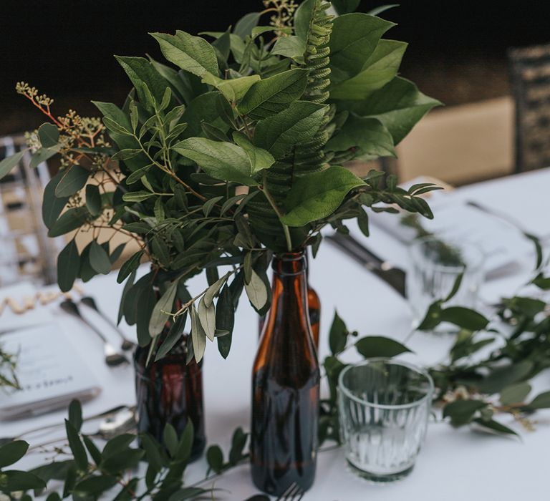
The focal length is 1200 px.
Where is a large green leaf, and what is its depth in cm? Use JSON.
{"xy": [395, 106], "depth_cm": 107.2}
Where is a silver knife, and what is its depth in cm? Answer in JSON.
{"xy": [371, 261], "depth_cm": 154.2}
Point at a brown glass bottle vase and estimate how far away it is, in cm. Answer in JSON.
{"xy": [285, 385], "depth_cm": 104.4}
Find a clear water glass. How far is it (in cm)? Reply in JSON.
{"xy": [384, 417], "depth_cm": 109.1}
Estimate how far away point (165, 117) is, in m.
0.933
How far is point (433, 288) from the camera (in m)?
1.386
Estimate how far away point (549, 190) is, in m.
1.805
